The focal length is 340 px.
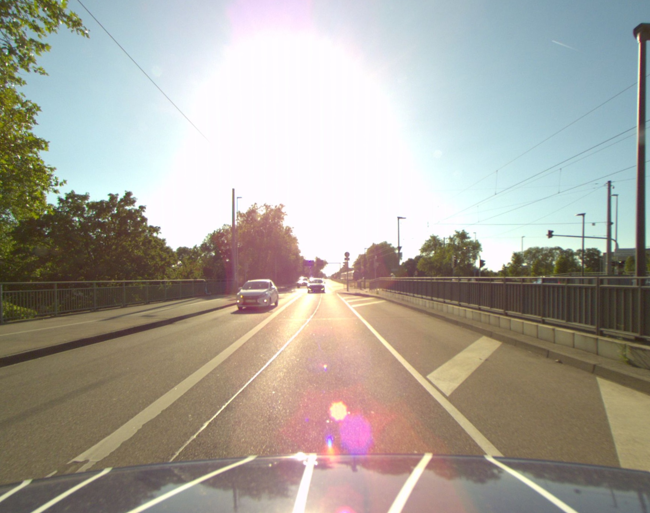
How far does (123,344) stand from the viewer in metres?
8.93

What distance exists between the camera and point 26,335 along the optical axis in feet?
29.8

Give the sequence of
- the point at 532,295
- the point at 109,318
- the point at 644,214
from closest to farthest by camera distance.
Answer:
1. the point at 644,214
2. the point at 532,295
3. the point at 109,318

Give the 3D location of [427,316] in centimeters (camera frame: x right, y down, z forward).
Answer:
(377, 226, 1273)

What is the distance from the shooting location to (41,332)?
9.54m

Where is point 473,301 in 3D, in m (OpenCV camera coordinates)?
(4.37, 1.35, 10.17)

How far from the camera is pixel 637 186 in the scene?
16.9ft

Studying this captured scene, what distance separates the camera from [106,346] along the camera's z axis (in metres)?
8.83

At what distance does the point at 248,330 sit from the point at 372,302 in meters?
9.82

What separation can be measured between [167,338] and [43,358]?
304cm

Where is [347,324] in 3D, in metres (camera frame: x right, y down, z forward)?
(0.74, 2.31, 11.43)

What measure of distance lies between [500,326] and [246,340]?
21.2 feet

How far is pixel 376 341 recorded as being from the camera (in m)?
8.46

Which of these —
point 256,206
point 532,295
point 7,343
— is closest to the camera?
point 532,295

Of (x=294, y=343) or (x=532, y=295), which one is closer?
(x=532, y=295)

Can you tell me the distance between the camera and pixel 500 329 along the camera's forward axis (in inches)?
331

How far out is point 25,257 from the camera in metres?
25.0

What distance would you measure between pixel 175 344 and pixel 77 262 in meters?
20.2

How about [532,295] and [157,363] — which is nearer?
[157,363]

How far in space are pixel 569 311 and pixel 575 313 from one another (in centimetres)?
9

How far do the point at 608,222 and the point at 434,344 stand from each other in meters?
42.0

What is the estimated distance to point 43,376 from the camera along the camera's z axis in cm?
596

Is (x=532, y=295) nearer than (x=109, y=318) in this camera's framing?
Yes
